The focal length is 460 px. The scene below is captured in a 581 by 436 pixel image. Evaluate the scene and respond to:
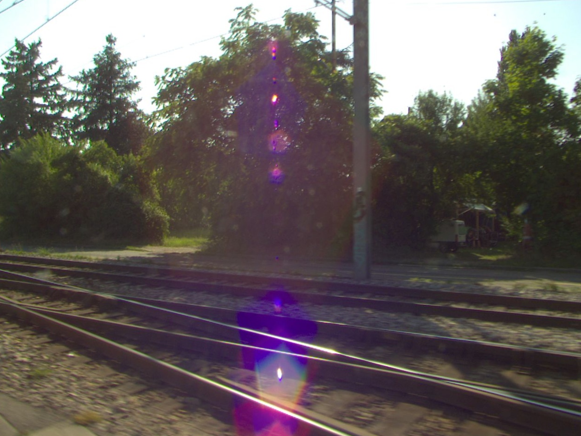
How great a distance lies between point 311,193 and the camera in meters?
18.0

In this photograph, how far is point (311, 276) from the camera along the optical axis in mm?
11952

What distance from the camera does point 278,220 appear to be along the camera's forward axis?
20.9 m

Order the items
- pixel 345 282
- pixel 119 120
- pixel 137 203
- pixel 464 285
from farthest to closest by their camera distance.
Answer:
pixel 119 120 > pixel 137 203 > pixel 345 282 > pixel 464 285

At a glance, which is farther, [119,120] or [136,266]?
[119,120]

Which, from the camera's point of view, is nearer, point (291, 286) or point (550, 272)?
point (291, 286)

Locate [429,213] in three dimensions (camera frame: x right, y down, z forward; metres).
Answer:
(6.01, -0.19, 20.01)

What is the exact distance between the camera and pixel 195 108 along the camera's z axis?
58.3 ft

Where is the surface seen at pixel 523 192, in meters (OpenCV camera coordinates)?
(8.96, -0.96, 17.92)

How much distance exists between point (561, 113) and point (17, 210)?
32092 mm

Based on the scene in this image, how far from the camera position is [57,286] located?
9876 mm

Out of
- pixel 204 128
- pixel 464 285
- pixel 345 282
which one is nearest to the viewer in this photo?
pixel 464 285

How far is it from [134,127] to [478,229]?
35232 mm

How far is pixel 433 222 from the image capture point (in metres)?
22.1

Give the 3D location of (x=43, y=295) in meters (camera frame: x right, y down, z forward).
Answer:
(-5.26, 1.58, 9.52)

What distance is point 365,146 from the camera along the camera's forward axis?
35.6 feet

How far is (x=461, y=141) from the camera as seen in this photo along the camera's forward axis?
1811cm

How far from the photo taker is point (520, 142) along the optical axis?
17.2 meters

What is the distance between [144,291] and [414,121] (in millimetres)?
14654

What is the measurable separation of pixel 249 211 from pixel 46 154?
17.9 metres

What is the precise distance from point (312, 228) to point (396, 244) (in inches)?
159

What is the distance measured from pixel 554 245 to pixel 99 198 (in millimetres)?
23143

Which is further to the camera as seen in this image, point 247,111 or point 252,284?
point 247,111
